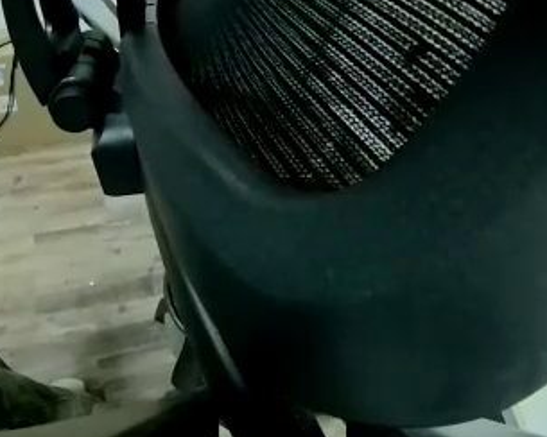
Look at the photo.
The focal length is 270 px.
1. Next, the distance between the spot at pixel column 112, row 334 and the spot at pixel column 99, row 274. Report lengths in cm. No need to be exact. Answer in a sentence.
It's about 25 centimeters.
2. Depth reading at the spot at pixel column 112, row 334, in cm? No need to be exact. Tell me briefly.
Close to 85 centimeters.
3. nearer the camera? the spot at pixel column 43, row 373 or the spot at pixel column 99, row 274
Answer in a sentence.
Pretty sure it's the spot at pixel column 43, row 373.
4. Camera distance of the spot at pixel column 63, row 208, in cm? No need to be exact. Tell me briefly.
Looks like 109 centimeters.
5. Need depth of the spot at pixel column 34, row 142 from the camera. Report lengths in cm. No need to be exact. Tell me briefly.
Around 120 centimeters.
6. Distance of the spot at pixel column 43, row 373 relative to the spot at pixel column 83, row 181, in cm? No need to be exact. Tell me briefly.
About 90 centimeters.
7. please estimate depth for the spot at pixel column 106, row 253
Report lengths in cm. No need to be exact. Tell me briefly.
104 centimeters from the camera.
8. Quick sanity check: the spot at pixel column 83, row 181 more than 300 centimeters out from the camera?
Nope.
